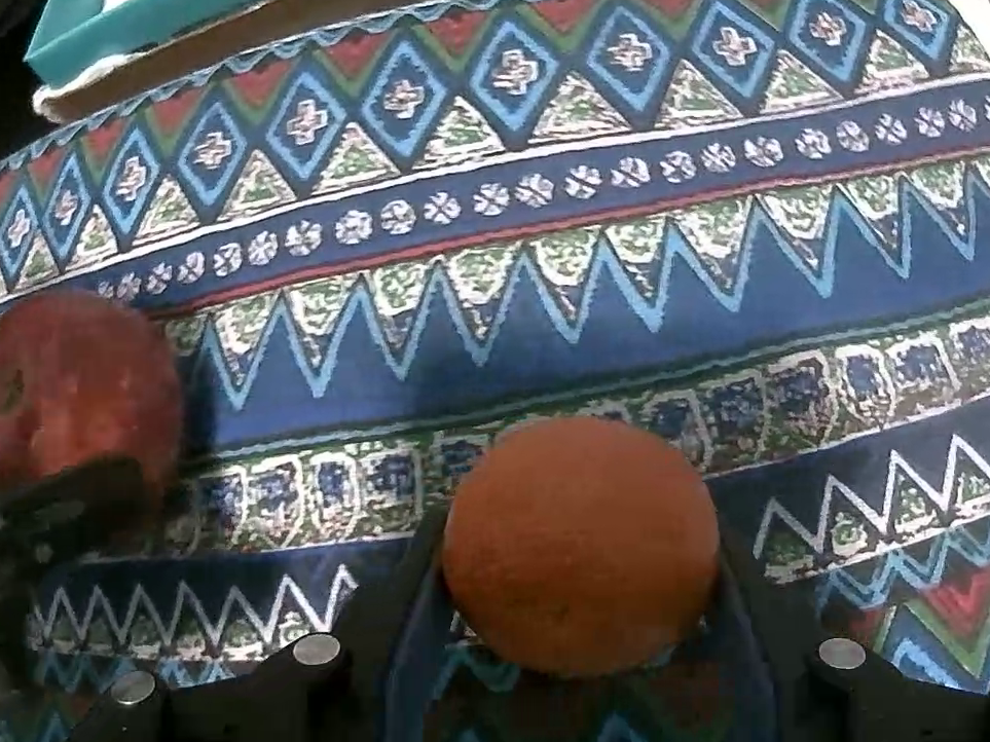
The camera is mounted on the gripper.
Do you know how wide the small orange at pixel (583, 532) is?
about 4.2 cm

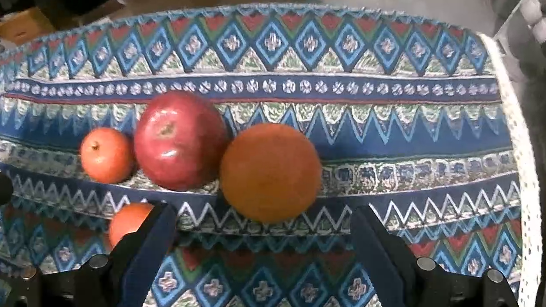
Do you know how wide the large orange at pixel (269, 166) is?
about 6.3 cm

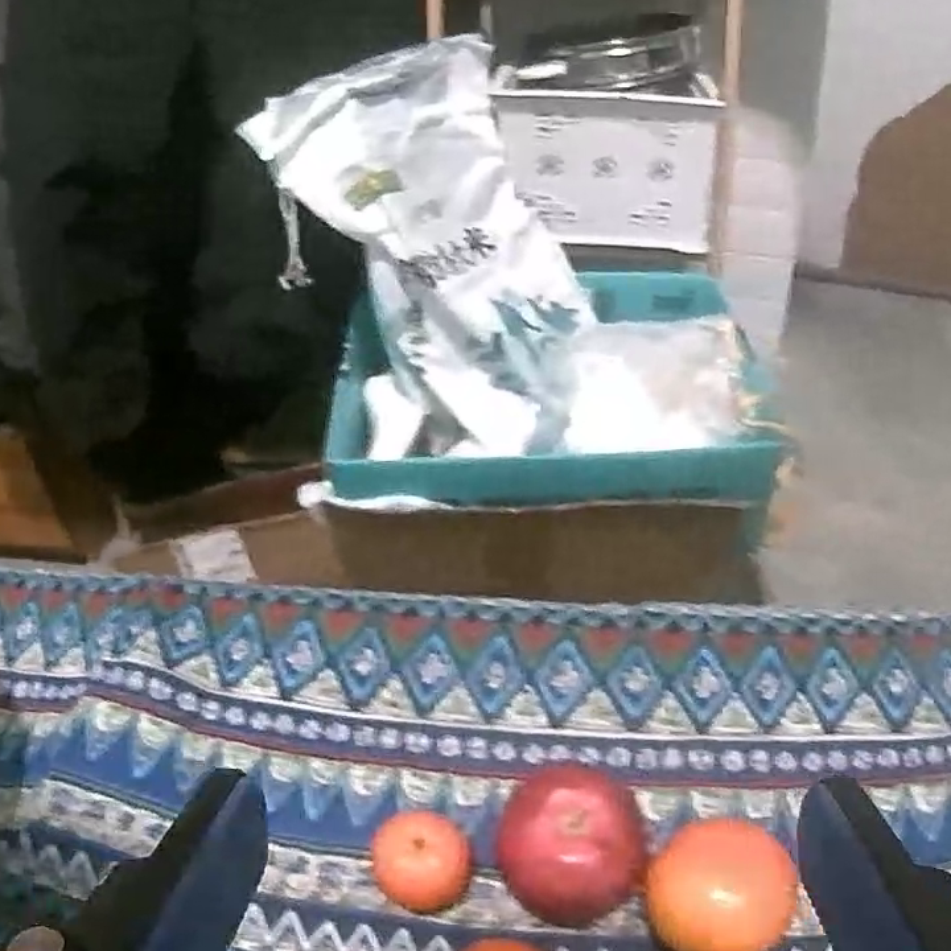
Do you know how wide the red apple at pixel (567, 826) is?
about 6.3 cm

